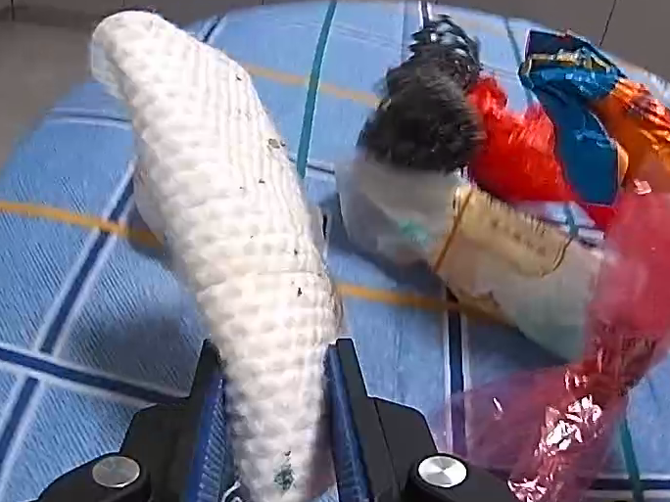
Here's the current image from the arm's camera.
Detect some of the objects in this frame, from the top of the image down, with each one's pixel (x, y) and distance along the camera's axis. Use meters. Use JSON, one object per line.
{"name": "black mesh scrubber", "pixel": [424, 120], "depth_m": 0.225}
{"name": "clear plastic packet", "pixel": [525, 269], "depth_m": 0.224}

